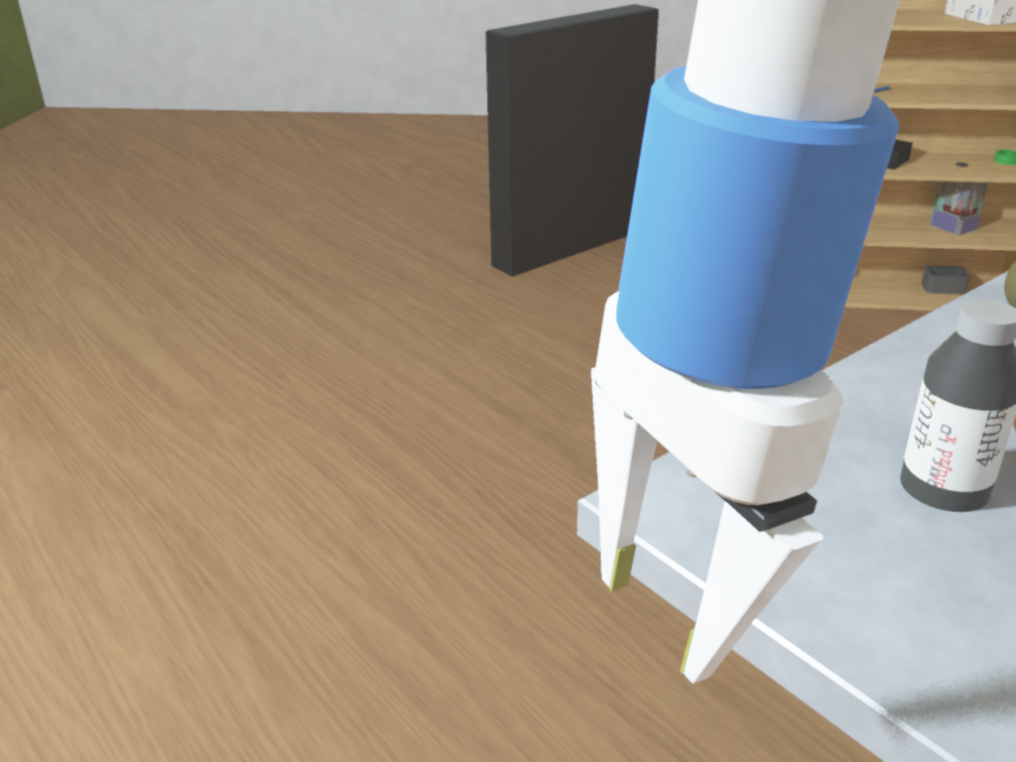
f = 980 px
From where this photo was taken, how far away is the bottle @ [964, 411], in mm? 535 mm.
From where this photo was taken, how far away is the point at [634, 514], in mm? 369 mm.
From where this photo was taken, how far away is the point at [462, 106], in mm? 3594 mm.
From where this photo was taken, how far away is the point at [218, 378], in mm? 1980 mm.
